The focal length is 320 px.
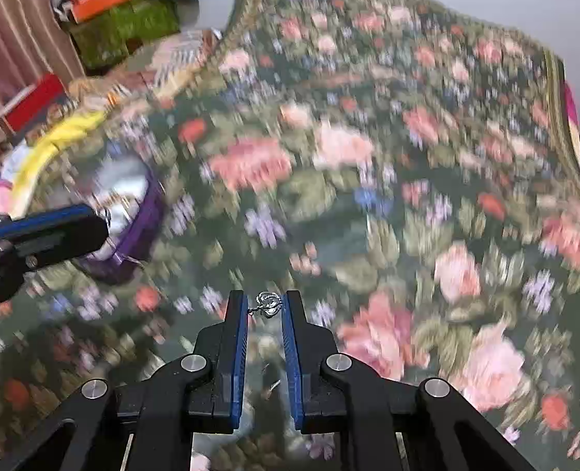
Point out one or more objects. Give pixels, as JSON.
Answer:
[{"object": "fine chain", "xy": [268, 300]}]

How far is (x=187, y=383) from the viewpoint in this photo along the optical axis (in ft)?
0.22

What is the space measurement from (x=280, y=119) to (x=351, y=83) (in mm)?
162

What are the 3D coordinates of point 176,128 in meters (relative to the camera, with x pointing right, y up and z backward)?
(-0.108, 0.103, -0.282)

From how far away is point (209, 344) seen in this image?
8.6 cm

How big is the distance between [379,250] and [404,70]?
391mm

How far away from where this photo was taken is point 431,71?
1.492ft

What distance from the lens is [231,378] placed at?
74 mm

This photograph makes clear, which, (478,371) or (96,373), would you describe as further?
(96,373)

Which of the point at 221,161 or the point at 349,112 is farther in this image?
the point at 349,112

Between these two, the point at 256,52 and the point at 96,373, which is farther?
the point at 256,52

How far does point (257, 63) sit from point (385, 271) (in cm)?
43.5

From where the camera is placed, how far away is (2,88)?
39.24 inches

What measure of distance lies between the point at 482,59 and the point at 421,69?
0.529 ft

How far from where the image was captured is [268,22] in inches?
19.89

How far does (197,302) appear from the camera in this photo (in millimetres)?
202

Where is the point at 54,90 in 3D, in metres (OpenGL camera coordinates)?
(-0.856, 0.532, -0.848)

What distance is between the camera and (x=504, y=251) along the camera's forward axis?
0.18 m
